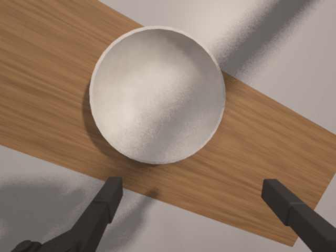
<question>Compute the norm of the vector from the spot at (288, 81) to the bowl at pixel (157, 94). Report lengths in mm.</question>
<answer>About 192 millimeters.</answer>
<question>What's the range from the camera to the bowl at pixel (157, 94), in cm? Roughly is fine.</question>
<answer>About 22 centimeters.</answer>
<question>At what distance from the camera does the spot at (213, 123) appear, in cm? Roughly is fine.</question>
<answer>About 21 centimeters.</answer>
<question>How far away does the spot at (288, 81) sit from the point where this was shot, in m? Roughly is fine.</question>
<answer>About 0.25 meters.</answer>
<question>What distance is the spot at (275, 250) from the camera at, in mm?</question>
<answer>About 296 millimeters.</answer>
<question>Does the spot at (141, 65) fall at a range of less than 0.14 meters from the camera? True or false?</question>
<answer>False.</answer>
